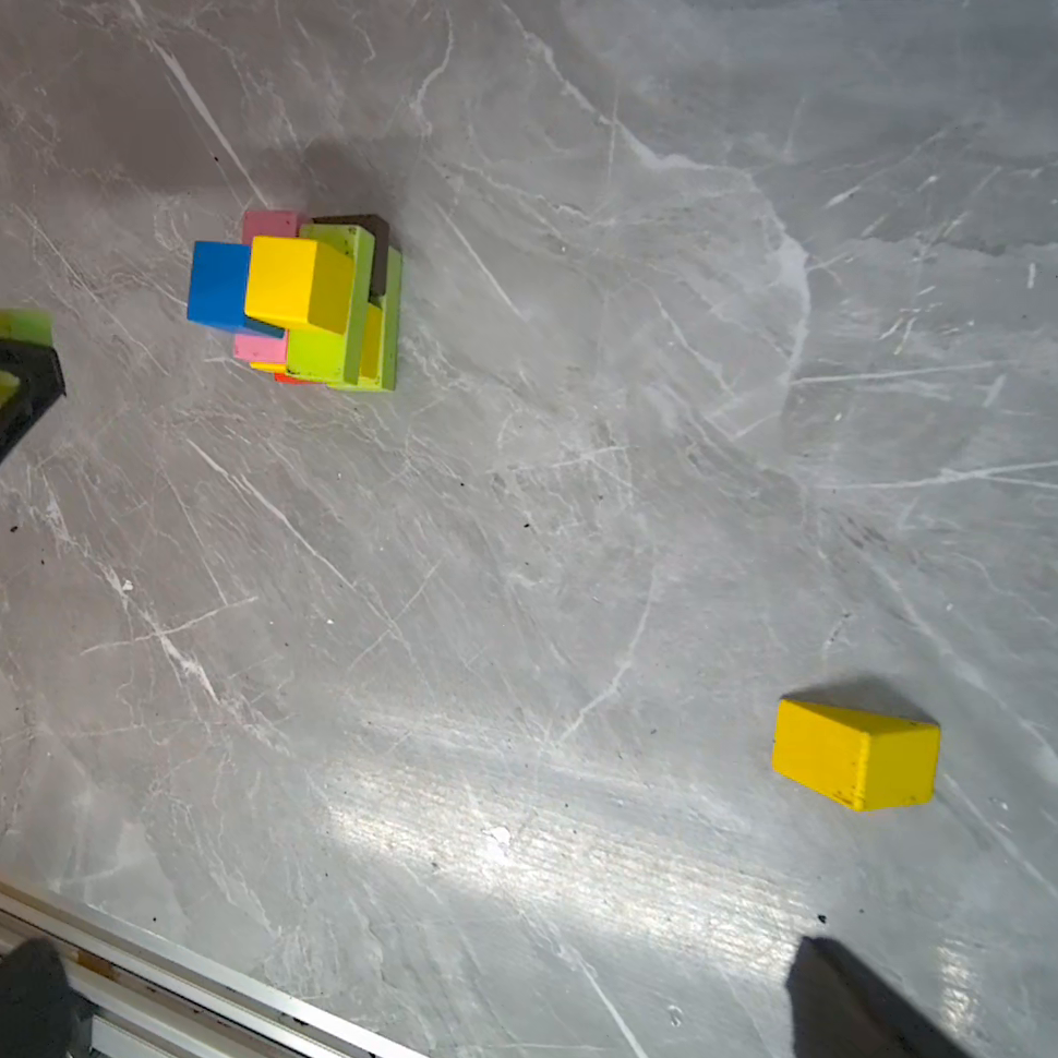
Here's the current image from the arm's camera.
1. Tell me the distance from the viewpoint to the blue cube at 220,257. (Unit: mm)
roughly 296 millimeters
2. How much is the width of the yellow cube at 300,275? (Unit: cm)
roughly 4 centimeters
